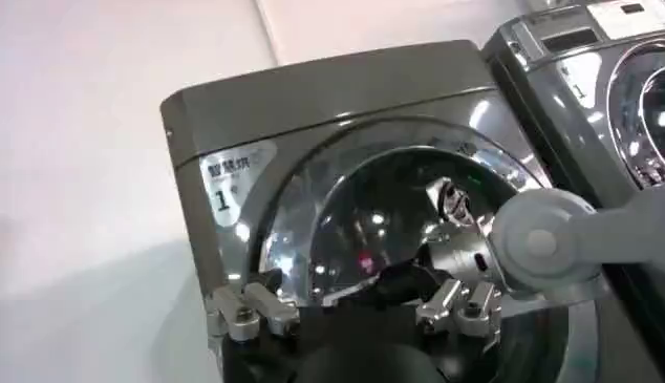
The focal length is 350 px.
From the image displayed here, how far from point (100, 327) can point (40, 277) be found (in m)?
0.256

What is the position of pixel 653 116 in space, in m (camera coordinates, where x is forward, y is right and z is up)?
(0.734, 0.683, 0.158)

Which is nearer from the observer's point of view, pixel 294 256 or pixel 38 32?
pixel 294 256

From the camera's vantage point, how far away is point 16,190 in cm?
117.3

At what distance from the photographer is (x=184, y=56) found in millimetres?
1481

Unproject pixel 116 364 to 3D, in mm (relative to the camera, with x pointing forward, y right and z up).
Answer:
(1055, -663, -533)

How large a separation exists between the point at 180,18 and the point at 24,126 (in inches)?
29.79

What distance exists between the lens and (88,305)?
109.6 centimetres

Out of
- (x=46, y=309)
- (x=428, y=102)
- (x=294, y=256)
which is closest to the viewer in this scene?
(x=294, y=256)

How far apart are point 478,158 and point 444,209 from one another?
0.104 m

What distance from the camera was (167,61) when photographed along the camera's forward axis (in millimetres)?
1457

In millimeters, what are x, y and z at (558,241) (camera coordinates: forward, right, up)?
(311, 204, -46)

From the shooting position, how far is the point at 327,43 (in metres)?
1.653

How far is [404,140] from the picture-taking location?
578 mm

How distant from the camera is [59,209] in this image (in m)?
1.180

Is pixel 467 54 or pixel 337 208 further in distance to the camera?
pixel 467 54

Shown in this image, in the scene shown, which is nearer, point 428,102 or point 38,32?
point 428,102

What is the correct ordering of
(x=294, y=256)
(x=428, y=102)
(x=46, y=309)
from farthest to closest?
(x=46, y=309) > (x=428, y=102) > (x=294, y=256)

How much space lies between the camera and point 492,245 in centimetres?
34.6

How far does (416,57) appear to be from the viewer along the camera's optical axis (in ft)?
2.397

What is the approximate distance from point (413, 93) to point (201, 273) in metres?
0.503

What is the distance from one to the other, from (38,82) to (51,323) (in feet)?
2.976

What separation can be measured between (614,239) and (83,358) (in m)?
1.335
